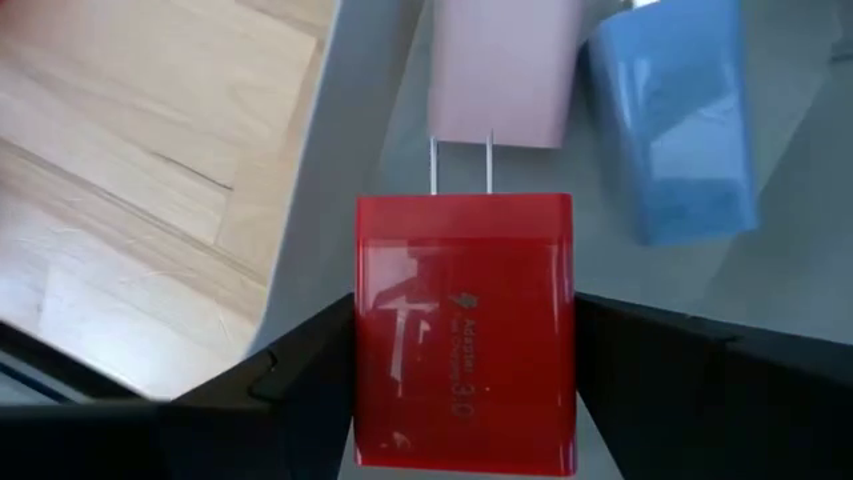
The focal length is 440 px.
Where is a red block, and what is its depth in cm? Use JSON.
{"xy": [464, 334], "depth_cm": 8.6}
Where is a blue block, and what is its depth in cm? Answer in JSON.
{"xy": [667, 127], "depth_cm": 10.0}
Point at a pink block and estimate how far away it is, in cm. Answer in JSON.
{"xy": [504, 67], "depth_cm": 11.8}
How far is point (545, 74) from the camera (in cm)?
11.7
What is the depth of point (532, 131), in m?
0.121
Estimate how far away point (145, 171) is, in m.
0.181
